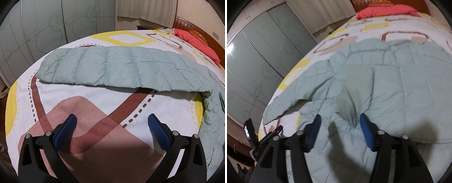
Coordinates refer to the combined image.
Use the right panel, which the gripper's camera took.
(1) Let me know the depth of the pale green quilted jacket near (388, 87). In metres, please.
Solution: 0.132m, roughly.
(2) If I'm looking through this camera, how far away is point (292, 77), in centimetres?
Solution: About 43.0cm.
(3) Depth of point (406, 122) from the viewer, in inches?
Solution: About 3.5in from the camera.
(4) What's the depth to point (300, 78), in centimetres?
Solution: Depth: 30.4cm.
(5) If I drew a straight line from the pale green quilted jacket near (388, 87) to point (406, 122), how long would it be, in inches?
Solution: Roughly 2.6in.
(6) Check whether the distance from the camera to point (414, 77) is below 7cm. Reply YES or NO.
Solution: NO.
